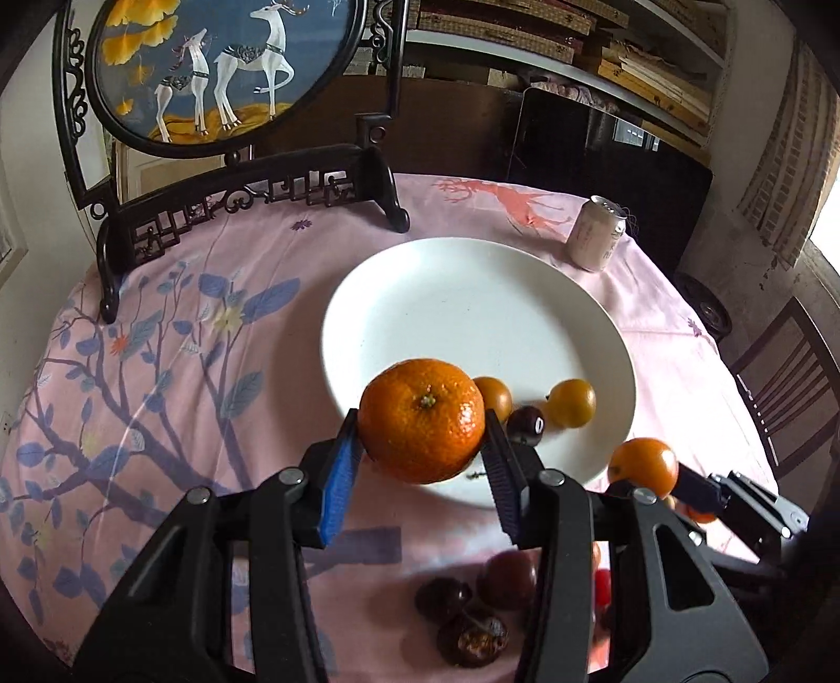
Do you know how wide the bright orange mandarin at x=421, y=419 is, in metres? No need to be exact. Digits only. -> 0.04
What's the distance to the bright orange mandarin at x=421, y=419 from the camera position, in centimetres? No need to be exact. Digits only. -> 10
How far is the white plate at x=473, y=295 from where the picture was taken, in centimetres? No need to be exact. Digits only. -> 30
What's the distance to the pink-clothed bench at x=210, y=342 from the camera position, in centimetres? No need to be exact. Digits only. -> 23
